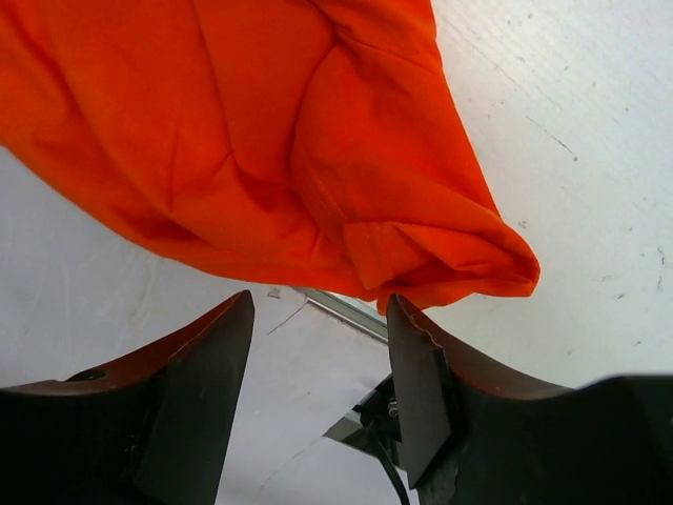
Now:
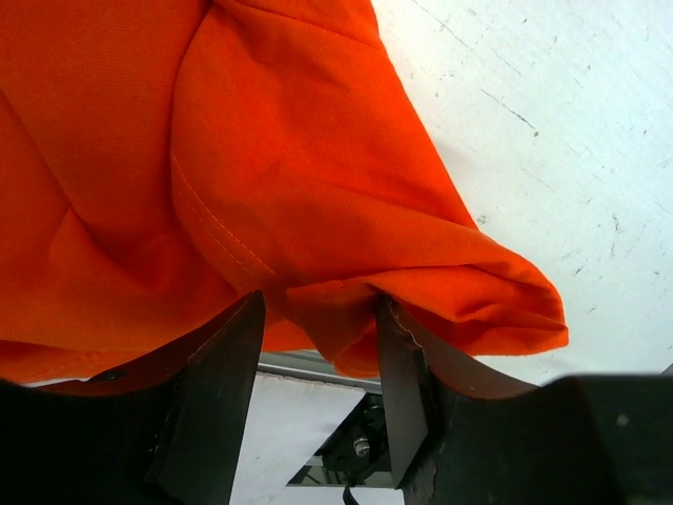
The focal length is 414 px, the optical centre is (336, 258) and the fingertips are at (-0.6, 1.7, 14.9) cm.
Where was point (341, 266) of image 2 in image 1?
[386, 214]
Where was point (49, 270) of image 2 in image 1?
[212, 188]
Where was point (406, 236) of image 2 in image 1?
[433, 197]
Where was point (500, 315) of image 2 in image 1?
[490, 271]
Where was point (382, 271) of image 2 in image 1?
[409, 223]
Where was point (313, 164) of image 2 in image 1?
[383, 146]
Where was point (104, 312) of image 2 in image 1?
[235, 221]
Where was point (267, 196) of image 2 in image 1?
[347, 161]
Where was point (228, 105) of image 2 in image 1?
[336, 101]
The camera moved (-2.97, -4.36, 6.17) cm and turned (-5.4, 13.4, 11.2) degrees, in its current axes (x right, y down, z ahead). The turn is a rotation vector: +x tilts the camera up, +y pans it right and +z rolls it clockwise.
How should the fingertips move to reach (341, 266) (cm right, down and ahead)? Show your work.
Same point in image 1: (386, 214)
Lens distortion: small
Corrected for the turn = (386, 214) rotated by (5.4, -13.4, -11.2) degrees = (276, 174)
Disparity in y = 174 - 266 = -92 px
Pixels from centre = 174 - 258 = -84 px
Depth = (focal length * move down - pixels from centre * move ahead) / disparity = (414 * (-4.36) - (-84) * 6.17) / (-92) = (-1805.04 - (-518.28)) / (-92) = -1286.76 / (-92) = 14.0 cm
Right of the camera = (x - centre x) * depth / focal length = (341 - 336) * 14.0 / 414 = 0.2 cm
Down from the camera = (y - centre y) * depth / focal length = (266 - 258) * 14.0 / 414 = 0.3 cm
Offset = (right, down, depth) - fingertips = (0.2, 0.3, 14.0) - (-0.6, 1.7, 14.9) = (0.8, -1.4, -0.9) cm
Between the fingers? maybe
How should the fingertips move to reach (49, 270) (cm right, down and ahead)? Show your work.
Same point in image 1: (212, 188)
Lens distortion: small
Corrected for the turn = (212, 188) rotated by (5.4, -13.4, -11.2) degrees = (76, 176)
Disparity in y = 176 - 270 = -94 px
Pixels from centre = 176 - 258 = -82 px
Depth = (focal length * move down - pixels from centre * move ahead) / disparity = (414 * (-4.36) - (-82) * 6.17) / (-94) = (-1805.04 - (-505.94)) / (-94) = -1299.1 / (-94) = 13.8 cm
Right of the camera = (x - centre x) * depth / focal length = (49 - 336) * 13.8 / 414 = -9.6 cm
Down from the camera = (y - centre y) * depth / focal length = (270 - 258) * 13.8 / 414 = 0.4 cm
Offset = (right, down, depth) - fingertips = (-9.6, 0.4, 13.8) - (-0.6, 1.7, 14.9) = (-9.0, -1.3, -1.1) cm
Between the fingers? no
